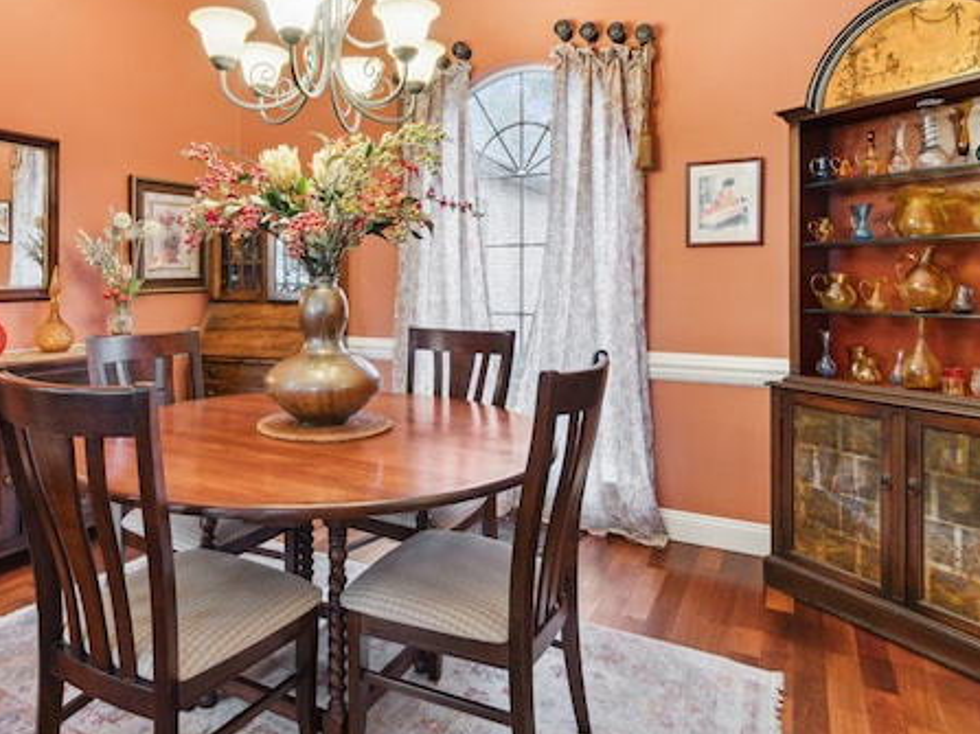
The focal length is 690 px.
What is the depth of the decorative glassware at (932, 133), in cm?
251.0
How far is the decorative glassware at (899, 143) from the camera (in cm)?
260.6
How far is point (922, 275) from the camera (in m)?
2.477
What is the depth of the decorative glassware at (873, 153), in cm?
268.7
